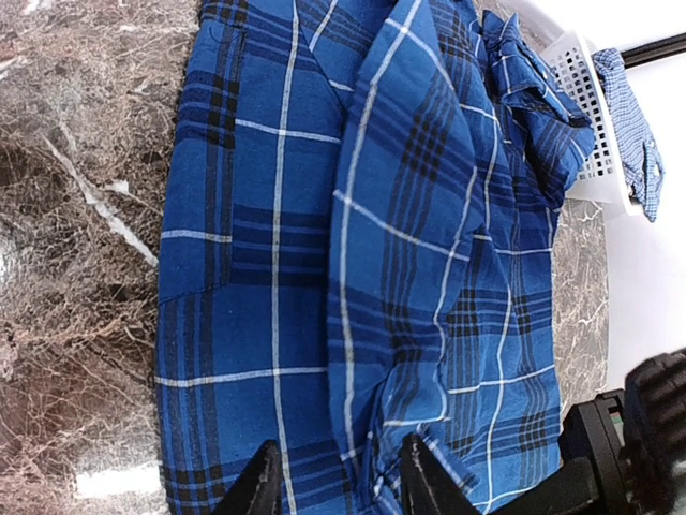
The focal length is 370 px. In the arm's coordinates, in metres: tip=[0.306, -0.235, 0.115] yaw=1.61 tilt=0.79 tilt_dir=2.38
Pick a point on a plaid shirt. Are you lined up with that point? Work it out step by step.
Plaid shirt: at (377, 155)
Where the gripper would land if lowered straight down: (235, 390)
Gap right in the picture ≈ 0.078 m
Gap up in the picture ≈ 0.123 m
Picture right, in the arm's axes = (cos(yaw), sin(yaw)) = (cos(1.61), sin(1.61)) = (-0.039, 0.999)
Picture up, in the arm's axes = (-sin(yaw), cos(yaw)) = (-0.999, -0.039)
Move = gap right × picture right + gap up × picture up = 0.078 × (-0.039, 0.999) + 0.123 × (-0.999, -0.039) = (-0.126, 0.073) m
Target = tip + move = (0.306, -0.235) + (-0.126, 0.073) = (0.180, -0.162) m
Distance to move = √((-0.126)² + 0.073²) = 0.146 m
Lined up (within 0.02 m)? 0.146 ≥ 0.02, so no
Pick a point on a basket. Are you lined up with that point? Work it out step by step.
Basket: at (601, 182)
Where the gripper would land if lowered straight down: (235, 390)
Gap right in the picture ≈ 0.400 m
Gap up in the picture ≈ 0.162 m
Picture right, in the arm's axes = (cos(yaw), sin(yaw)) = (cos(1.61), sin(1.61)) = (-0.039, 0.999)
Picture up, in the arm's axes = (-sin(yaw), cos(yaw)) = (-0.999, -0.039)
Move = gap right × picture right + gap up × picture up = 0.400 × (-0.039, 0.999) + 0.162 × (-0.999, -0.039) = (-0.177, 0.393) m
Target = tip + move = (0.306, -0.235) + (-0.177, 0.393) = (0.129, 0.158) m
Distance to move = √((-0.177)² + 0.393²) = 0.431 m
Lined up (within 0.02 m)? 0.431 ≥ 0.02, so no
